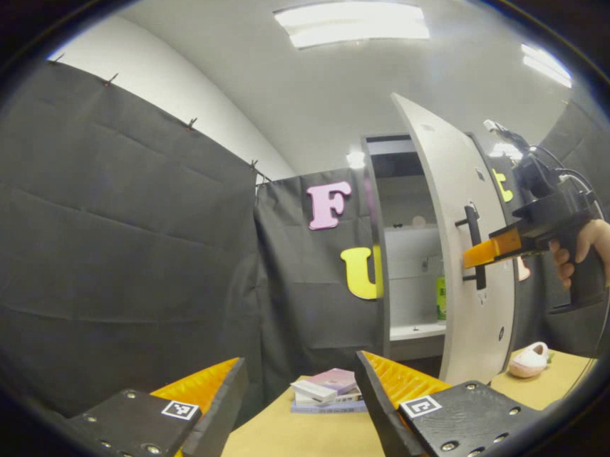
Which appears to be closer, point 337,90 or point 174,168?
point 174,168

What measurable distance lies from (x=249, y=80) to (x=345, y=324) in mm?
2596

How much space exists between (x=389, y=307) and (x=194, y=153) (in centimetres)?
123.5

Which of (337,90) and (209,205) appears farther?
(337,90)

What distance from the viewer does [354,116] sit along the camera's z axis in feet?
8.08

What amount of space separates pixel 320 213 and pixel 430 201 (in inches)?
27.67

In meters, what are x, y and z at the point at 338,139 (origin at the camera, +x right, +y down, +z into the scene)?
(0.487, -1.420, 2.961)

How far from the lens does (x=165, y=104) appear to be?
1.20m

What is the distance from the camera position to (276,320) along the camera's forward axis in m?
1.13

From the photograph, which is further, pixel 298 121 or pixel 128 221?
pixel 298 121

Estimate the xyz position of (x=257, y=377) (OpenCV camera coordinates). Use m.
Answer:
(-0.243, 0.905, 0.950)

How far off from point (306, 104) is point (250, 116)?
71.3 centimetres

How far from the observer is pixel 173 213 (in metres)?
0.89

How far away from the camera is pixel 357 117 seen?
2.48 meters

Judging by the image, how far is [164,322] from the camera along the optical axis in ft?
2.23

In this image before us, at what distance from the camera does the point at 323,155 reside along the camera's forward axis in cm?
333.9

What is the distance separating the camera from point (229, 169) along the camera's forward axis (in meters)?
1.38

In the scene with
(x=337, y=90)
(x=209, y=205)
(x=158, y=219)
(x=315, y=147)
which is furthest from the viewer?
(x=315, y=147)

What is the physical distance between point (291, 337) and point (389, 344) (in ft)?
2.39

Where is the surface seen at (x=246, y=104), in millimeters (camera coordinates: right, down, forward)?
(-667, -1673, 2242)

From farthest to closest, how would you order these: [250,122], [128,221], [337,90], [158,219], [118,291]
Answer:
[250,122]
[337,90]
[158,219]
[128,221]
[118,291]

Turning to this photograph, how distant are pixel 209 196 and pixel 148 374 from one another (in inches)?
40.70

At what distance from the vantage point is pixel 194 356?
2.399ft
